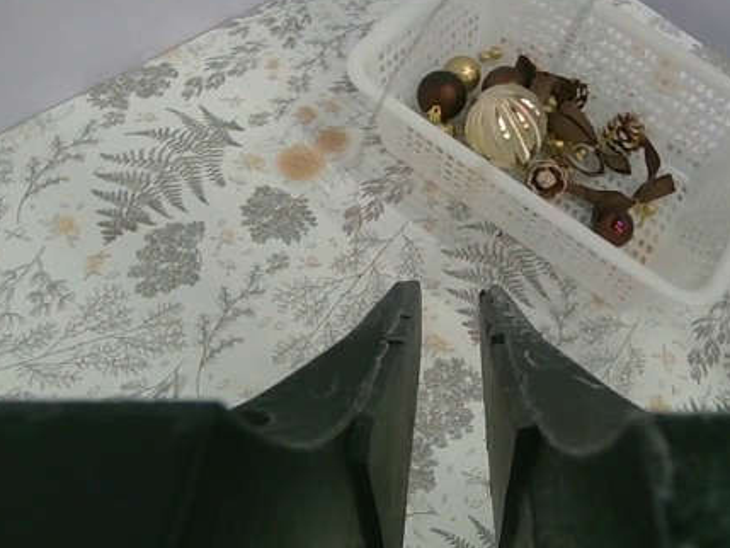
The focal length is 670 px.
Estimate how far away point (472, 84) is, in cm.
65.3
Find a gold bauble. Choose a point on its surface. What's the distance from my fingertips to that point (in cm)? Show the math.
Where the fingertips would meet: at (448, 300), depth: about 14.9 cm
Gold bauble: at (506, 121), depth: about 57.9 cm
Forward = object depth - fingertip depth = 57.9 - 14.9 = 43.0 cm
Right of the fingertips: about 4.5 cm
Down from the fingertips: about -10.0 cm
Total distance = sqrt(forward^2 + right^2 + down^2) = sqrt(43.0^2 + 4.5^2 + (-10.0)^2) = 44.4 cm
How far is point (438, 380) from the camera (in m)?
0.51
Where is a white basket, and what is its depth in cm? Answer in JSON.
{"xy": [720, 138], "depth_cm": 65.3}
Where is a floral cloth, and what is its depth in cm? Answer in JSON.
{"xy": [179, 232], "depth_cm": 53.2}
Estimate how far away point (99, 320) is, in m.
0.48
